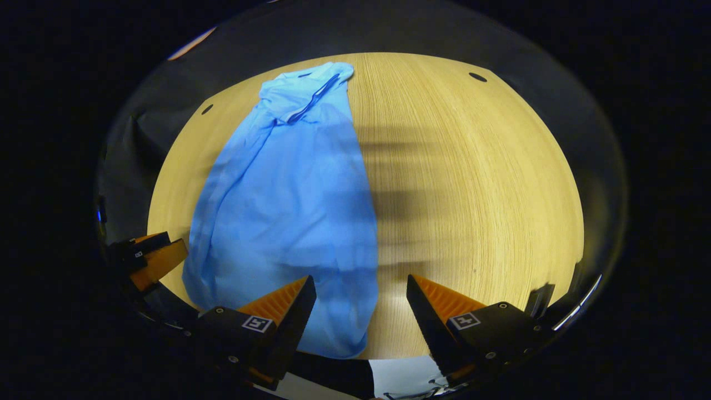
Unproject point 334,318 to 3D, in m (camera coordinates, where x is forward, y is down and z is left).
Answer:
(0.153, 0.139, 0.023)

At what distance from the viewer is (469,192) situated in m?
0.18

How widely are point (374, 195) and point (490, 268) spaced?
17.0cm

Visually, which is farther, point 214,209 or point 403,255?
point 214,209

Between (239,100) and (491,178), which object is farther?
(239,100)

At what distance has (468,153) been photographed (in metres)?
0.19

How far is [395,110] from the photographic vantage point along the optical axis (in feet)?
0.75

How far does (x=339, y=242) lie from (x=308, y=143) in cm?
15.5

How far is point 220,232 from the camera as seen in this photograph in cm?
19.7

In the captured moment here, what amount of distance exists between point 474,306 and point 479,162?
196mm

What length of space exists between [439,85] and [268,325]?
1.426 feet

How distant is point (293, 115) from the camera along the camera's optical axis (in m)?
0.23

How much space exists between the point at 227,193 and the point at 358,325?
0.26 m

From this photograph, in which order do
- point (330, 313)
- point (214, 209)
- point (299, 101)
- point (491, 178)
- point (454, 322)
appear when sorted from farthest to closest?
point (299, 101) > point (214, 209) > point (491, 178) > point (330, 313) > point (454, 322)

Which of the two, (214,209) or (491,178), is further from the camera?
(214,209)

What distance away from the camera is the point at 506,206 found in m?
0.17

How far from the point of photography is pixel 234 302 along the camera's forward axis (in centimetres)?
16.4

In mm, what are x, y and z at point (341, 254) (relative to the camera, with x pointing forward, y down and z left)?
(173, 58, 15)

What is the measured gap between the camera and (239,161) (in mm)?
227

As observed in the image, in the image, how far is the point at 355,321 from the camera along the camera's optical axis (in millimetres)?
150

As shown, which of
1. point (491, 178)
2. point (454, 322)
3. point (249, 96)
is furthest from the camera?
point (249, 96)

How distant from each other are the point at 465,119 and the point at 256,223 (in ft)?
1.14

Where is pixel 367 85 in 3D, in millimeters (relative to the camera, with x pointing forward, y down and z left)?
(262, -253, -20)
